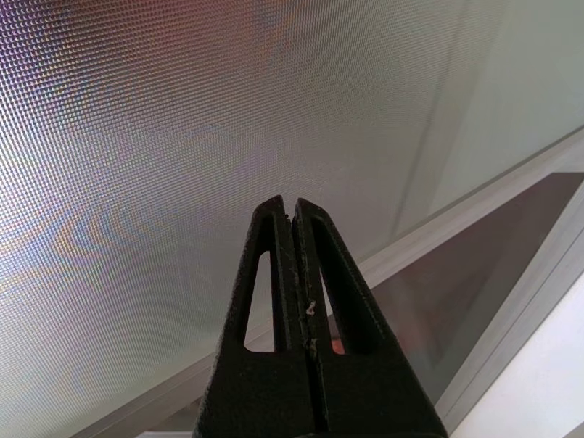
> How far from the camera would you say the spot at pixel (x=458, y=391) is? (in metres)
0.838 m
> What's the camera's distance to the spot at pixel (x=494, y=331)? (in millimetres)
706 mm
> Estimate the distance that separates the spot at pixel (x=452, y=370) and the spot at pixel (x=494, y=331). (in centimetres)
11.5 cm
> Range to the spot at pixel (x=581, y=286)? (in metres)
0.604 m
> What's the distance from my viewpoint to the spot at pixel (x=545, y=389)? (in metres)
0.686 m
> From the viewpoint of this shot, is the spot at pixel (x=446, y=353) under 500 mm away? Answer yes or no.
No
